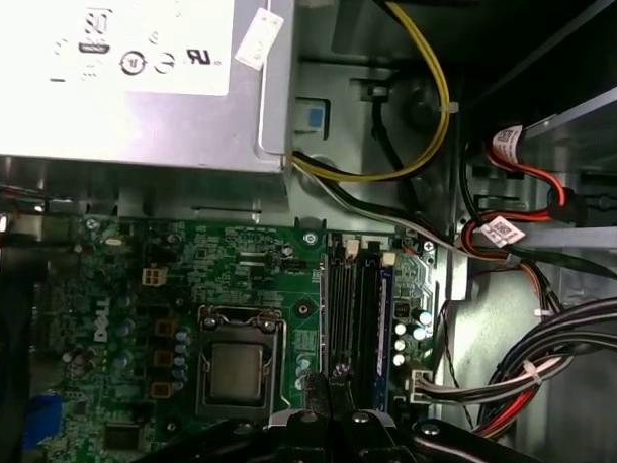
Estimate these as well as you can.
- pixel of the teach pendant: not in this picture
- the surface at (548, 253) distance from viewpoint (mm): 183
